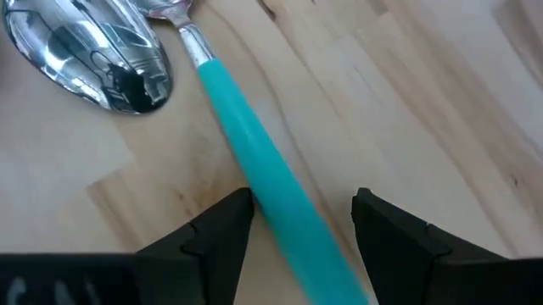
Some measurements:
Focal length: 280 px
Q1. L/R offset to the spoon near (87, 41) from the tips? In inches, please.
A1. 2.9 inches left

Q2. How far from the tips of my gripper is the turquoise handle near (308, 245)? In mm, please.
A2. about 20 millimetres

